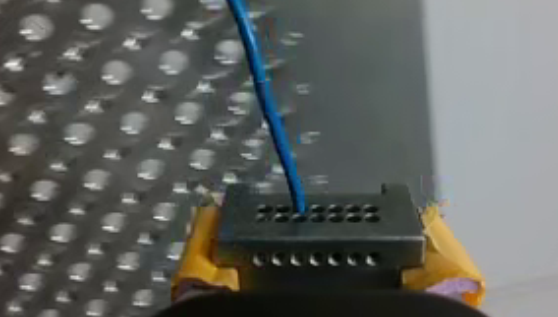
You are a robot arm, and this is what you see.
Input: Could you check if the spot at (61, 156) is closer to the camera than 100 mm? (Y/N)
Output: N
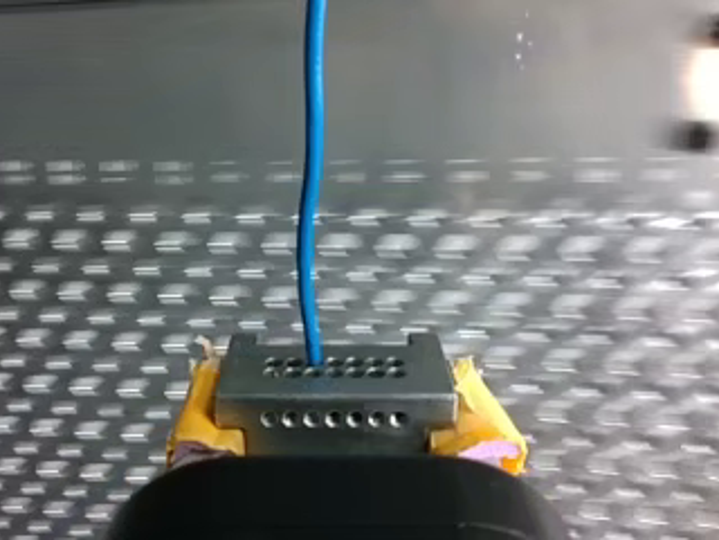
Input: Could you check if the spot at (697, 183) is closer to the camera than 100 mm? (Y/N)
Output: N
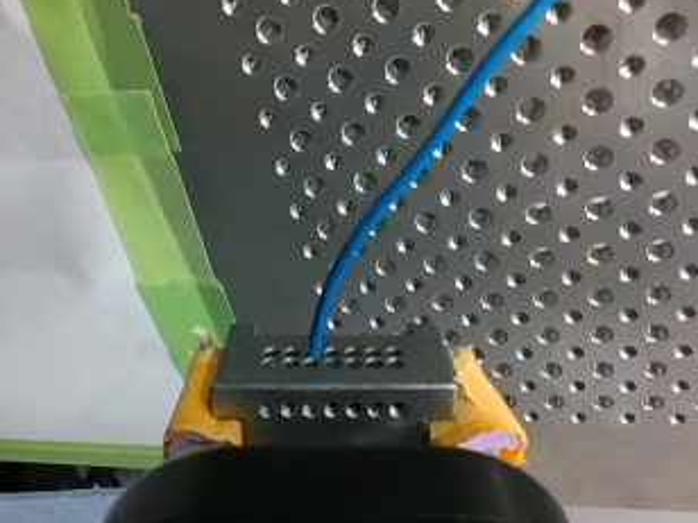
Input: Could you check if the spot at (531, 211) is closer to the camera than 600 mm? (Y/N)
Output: Y
